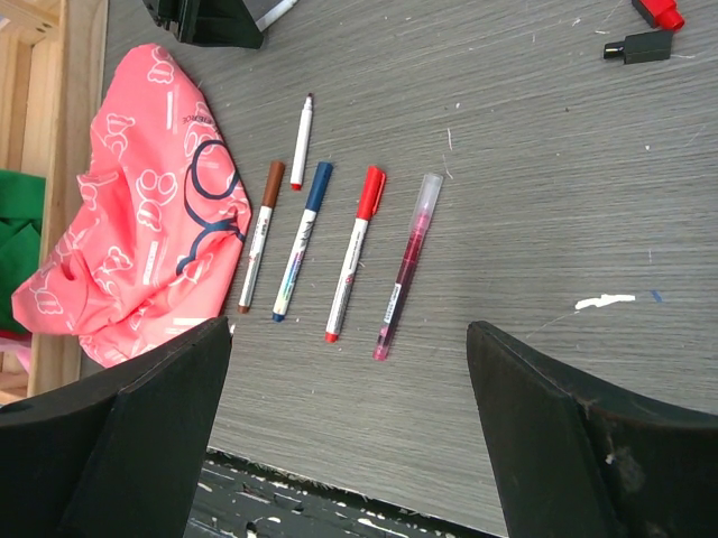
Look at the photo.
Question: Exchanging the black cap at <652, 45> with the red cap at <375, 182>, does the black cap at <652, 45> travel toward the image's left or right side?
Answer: Left

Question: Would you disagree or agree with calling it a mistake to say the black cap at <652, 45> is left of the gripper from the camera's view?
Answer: Agree

